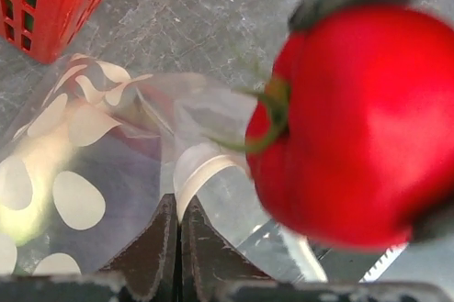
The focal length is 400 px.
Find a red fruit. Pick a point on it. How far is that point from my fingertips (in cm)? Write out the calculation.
Where the fingertips would meet: pixel (180, 203), depth ≈ 14.9 cm
Red fruit: pixel (386, 92), depth ≈ 9.4 cm
Forward = object depth - fingertip depth = 9.4 - 14.9 = -5.5 cm
Right of the fingertips ≈ 4.9 cm
Down from the fingertips ≈ -3.3 cm
Total distance = sqrt(forward^2 + right^2 + down^2) = sqrt((-5.5)^2 + 4.9^2 + (-3.3)^2) = 8.1 cm
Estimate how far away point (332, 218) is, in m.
0.108
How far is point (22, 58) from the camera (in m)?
0.343
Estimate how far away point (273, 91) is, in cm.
12.8
